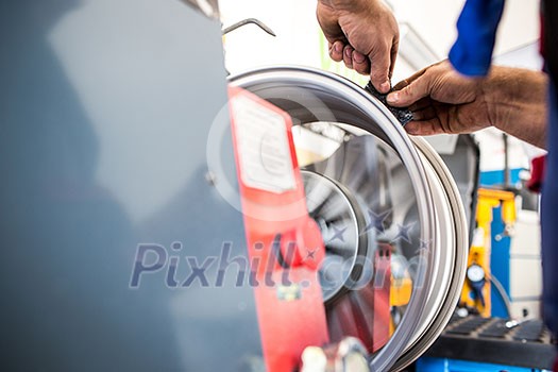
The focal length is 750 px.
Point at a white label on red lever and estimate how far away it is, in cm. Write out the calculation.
Position in the image: (263, 147)
Endpoints: (243, 96), (279, 192)
Span in pixels = √((279 − 243)² + (192 − 96)²) = 103 px
Real span ≈ 12.0 cm
Distance = focal length × real span / span in pixels = 750 × 12.0 / 103 = 87.4 cm
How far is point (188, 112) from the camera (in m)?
0.770
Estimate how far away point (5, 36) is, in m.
0.714
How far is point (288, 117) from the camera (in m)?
0.937
